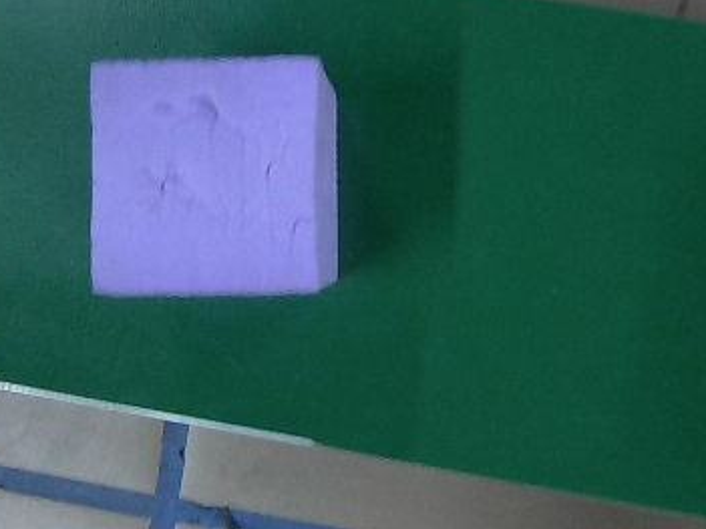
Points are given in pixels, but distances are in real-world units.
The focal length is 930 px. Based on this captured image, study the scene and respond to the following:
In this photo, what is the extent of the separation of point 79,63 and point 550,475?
19.8 cm

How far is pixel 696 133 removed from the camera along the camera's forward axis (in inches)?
11.13

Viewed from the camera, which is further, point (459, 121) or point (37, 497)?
point (37, 497)

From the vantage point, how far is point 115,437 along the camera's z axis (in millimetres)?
371

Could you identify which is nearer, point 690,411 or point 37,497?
point 690,411

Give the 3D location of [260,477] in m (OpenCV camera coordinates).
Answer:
(-0.037, 0.084, 0.364)

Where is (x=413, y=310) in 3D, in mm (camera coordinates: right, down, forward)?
(19, 14, 289)

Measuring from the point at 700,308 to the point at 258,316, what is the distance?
0.14m

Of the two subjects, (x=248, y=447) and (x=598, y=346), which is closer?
(x=598, y=346)

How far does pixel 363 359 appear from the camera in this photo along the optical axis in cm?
29.0

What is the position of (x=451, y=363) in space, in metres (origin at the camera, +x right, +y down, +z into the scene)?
(0.031, 0.031, 0.287)

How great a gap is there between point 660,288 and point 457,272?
6.2 centimetres

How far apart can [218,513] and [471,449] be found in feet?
0.42

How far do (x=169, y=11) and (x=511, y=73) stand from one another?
11.0 centimetres

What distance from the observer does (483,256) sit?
0.29 meters

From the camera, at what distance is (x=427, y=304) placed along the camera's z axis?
0.29 metres

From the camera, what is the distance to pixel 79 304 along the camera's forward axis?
300 mm

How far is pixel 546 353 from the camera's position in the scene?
0.935 ft

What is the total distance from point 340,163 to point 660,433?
0.424 ft

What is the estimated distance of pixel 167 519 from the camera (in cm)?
36.8

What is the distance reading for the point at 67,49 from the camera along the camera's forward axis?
0.996 ft
